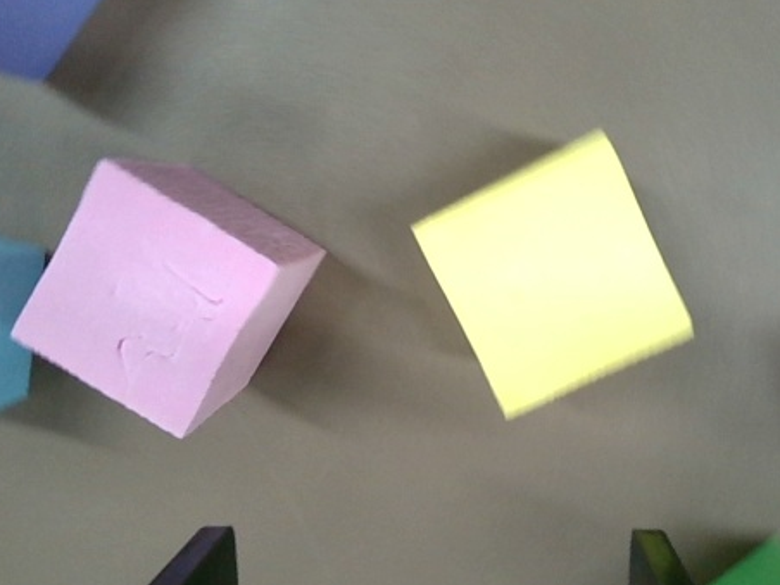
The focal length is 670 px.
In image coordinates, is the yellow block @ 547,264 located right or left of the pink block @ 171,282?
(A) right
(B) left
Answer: (A) right
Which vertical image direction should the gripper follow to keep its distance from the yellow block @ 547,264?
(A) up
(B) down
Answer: (B) down
